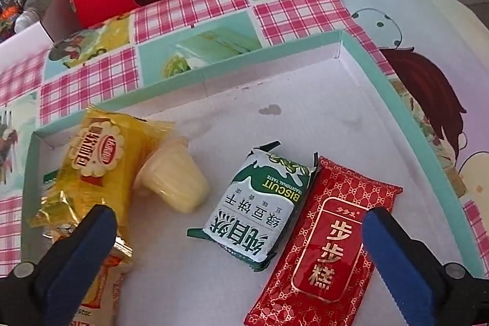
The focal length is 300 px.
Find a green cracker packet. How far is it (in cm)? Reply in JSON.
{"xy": [249, 221], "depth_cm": 16.0}
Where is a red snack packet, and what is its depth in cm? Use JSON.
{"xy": [318, 281], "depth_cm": 14.7}
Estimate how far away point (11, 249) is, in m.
0.197
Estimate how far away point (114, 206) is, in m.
0.158
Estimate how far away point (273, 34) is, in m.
0.274
